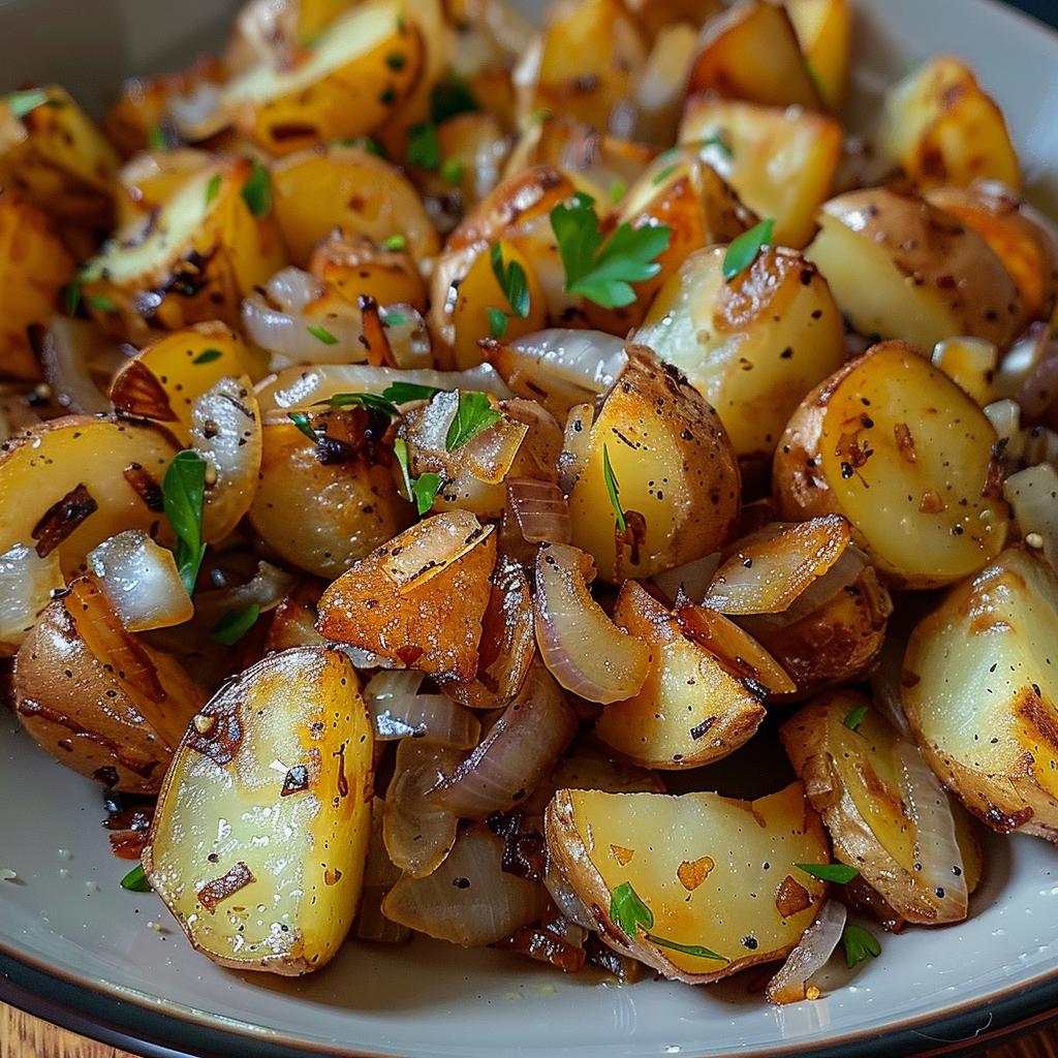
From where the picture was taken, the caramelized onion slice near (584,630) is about 26 cm away.
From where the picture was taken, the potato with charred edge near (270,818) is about 25 cm away.
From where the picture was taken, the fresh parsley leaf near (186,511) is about 28 cm away.
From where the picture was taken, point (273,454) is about 28 cm away.
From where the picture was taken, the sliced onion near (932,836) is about 26 cm away.
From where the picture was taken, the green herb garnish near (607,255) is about 31 cm away.
